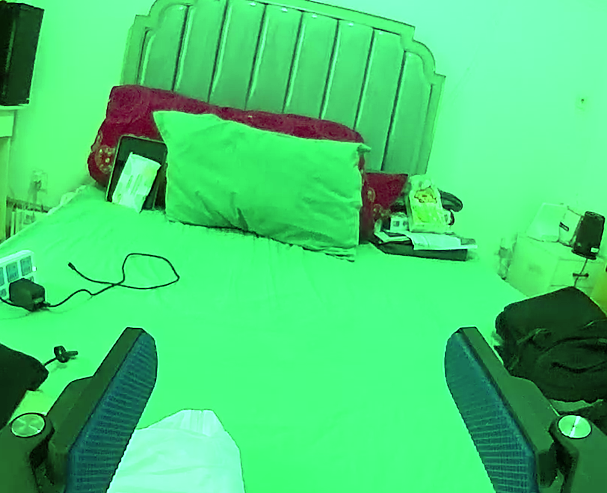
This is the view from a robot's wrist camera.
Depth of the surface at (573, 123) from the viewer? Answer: 2.28 m
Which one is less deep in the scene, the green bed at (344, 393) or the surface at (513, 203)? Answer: the green bed at (344, 393)
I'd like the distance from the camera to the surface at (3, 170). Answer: 1.70 m
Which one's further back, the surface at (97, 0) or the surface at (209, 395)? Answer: the surface at (97, 0)
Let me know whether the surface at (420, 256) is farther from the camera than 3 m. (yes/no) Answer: no
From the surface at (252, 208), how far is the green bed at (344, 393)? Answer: 0.79 m
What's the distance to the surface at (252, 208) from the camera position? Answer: 1.39 m
